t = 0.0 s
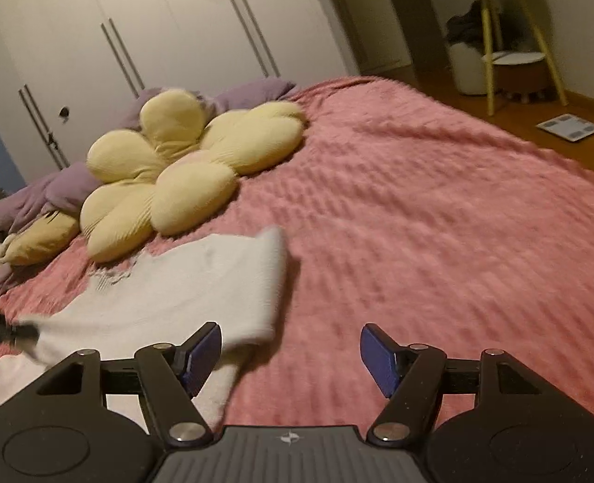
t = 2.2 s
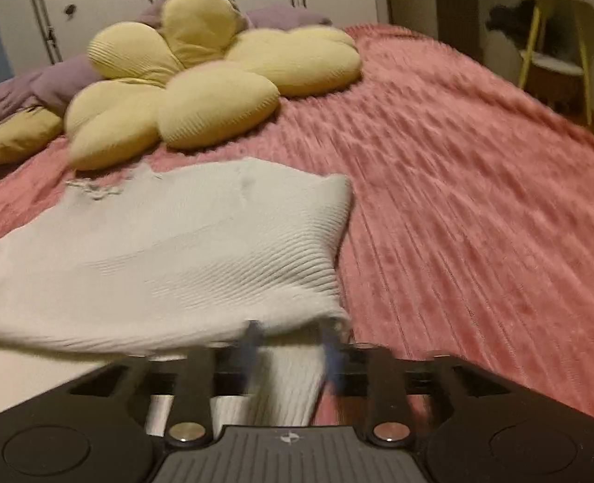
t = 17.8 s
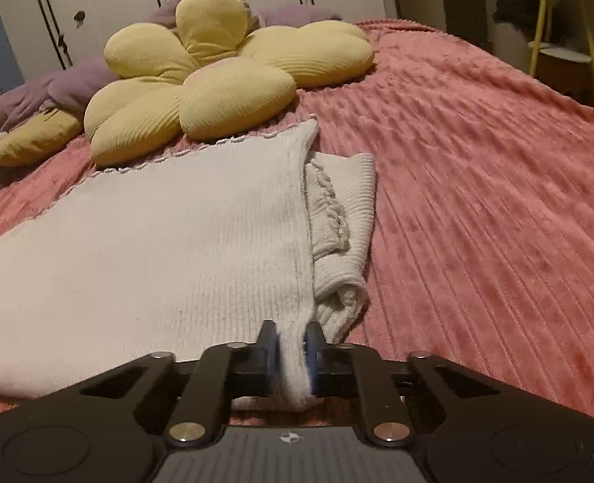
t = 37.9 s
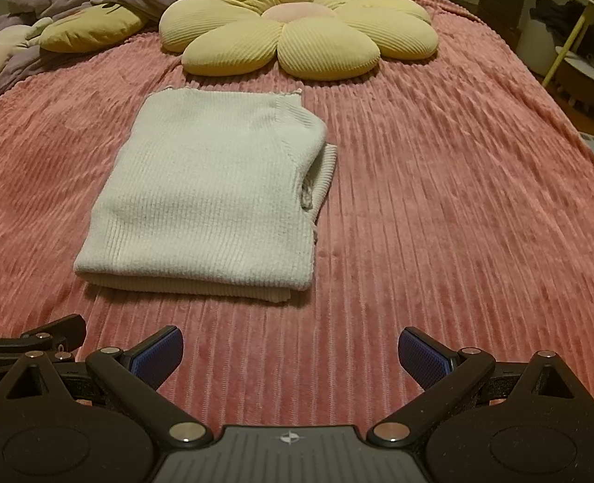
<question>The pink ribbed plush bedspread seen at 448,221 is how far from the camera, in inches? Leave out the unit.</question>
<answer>12.1</answer>
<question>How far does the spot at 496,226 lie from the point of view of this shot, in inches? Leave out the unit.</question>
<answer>11.8</answer>
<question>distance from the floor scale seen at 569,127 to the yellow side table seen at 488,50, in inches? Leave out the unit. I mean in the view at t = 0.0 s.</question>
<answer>23.2</answer>
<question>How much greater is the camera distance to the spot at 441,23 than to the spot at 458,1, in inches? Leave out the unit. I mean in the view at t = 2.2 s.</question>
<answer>19.5</answer>
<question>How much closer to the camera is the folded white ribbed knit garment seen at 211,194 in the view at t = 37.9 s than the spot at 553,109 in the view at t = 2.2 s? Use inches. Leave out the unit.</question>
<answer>47.7</answer>
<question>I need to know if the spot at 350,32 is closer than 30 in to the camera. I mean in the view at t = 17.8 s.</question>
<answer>yes</answer>
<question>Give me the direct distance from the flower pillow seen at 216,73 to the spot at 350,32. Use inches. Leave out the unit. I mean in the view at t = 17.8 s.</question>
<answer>9.8</answer>
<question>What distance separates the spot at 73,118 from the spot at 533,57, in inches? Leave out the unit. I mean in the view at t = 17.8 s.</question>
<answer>77.5</answer>
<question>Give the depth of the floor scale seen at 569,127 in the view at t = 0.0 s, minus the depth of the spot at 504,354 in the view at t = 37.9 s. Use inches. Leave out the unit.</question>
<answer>38.4</answer>
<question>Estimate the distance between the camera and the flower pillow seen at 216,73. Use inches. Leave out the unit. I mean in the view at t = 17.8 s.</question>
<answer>16.6</answer>
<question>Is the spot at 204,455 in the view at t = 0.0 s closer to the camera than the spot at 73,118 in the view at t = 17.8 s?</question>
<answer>yes</answer>
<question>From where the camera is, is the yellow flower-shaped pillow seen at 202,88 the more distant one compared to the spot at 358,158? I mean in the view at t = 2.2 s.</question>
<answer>yes</answer>
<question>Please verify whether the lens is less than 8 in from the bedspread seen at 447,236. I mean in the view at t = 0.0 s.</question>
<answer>no</answer>
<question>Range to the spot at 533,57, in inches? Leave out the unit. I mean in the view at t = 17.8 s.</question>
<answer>50.7</answer>
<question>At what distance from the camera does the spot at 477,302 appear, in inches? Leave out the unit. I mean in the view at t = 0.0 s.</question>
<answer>7.7</answer>
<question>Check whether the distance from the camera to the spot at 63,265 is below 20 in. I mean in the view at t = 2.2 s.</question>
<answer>yes</answer>
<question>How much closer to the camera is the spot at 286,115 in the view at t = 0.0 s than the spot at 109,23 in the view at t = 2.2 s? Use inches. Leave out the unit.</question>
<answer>37.0</answer>
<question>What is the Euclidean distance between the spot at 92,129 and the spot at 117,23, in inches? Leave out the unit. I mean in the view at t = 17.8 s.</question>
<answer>69.1</answer>
